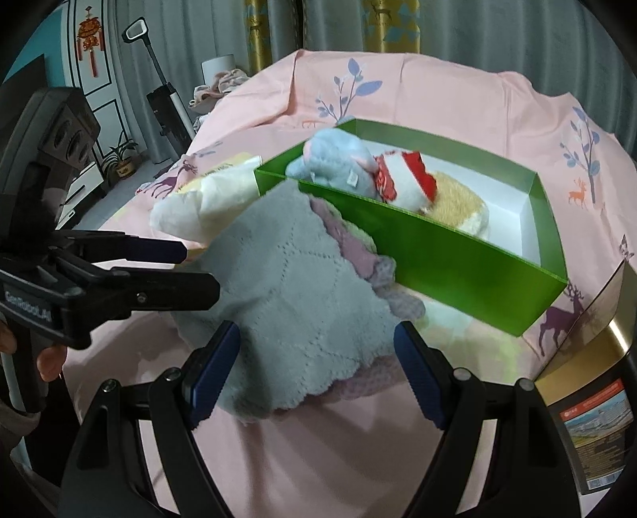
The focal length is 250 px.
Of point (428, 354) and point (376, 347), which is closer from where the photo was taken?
point (428, 354)

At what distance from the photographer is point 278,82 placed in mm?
508

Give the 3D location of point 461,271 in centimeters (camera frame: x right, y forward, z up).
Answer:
(9.5, 14.5, -0.7)

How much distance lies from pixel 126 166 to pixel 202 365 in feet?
7.83

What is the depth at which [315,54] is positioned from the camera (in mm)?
492

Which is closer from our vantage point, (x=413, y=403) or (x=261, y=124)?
(x=413, y=403)

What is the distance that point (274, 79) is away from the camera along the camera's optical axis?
0.51m

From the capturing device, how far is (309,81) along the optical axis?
49.3 cm

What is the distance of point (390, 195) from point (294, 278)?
0.10 metres

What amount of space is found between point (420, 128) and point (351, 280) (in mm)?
441

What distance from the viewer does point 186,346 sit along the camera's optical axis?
16.1cm

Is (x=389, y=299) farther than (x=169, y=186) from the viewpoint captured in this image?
No

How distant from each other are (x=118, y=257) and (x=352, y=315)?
0.17 metres

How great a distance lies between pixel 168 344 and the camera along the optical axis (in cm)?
16.1

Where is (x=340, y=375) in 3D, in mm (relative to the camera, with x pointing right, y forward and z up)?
(9, 98, -49)

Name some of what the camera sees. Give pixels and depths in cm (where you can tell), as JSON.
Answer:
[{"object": "gold box", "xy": [589, 390]}, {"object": "cream plush", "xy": [461, 210], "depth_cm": 18.2}, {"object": "grey quilted cloth", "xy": [294, 287], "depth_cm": 14.0}, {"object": "green box", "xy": [469, 275], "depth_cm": 14.3}, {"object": "red-and-white plush", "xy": [401, 179], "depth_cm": 18.3}, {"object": "lilac cloth", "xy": [358, 243], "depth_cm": 15.8}]

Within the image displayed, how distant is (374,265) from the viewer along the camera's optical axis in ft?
0.50

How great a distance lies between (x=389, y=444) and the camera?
11.0cm
